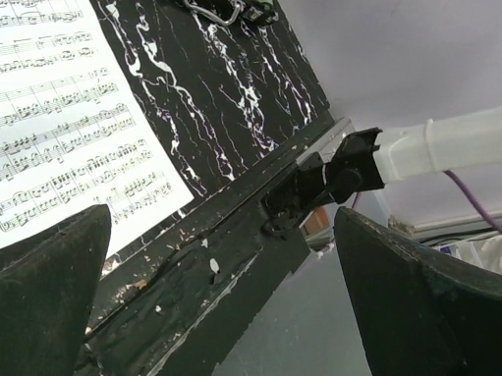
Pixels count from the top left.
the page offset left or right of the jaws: Left: 15.3 cm
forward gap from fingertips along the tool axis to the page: 17.2 cm
